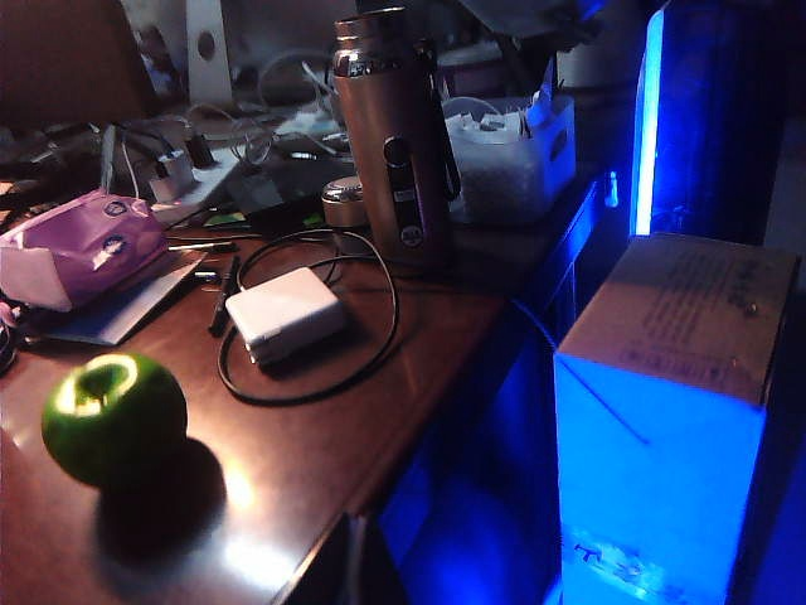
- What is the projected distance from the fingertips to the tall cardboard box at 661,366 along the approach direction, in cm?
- Around 20.2 cm to go.
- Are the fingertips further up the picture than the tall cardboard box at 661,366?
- No.
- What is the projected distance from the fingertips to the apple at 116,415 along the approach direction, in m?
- 0.182 m forward.
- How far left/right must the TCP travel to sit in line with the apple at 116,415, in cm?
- About 16.4 cm left.
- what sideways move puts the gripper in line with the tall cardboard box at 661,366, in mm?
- Something like 148 mm right.
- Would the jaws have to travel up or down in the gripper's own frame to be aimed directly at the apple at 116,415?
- The gripper should go down.
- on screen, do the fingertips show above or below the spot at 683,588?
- In the frame, the fingertips are above the spot at 683,588.
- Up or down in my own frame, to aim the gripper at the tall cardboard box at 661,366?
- It's down in the gripper's frame.
